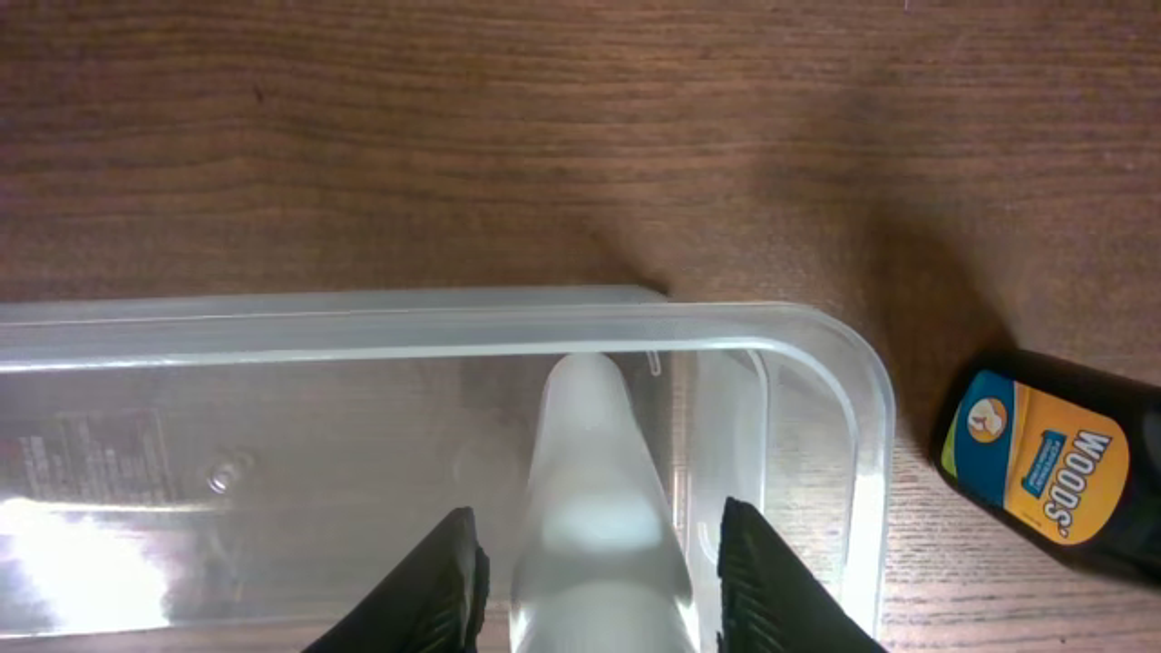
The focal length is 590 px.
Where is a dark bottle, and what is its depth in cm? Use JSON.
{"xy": [1045, 443], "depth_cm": 16.0}
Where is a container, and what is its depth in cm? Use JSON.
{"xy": [247, 436], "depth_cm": 19.2}
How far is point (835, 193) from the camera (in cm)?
18.6
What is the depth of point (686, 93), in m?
0.177
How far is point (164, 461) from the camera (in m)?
0.192
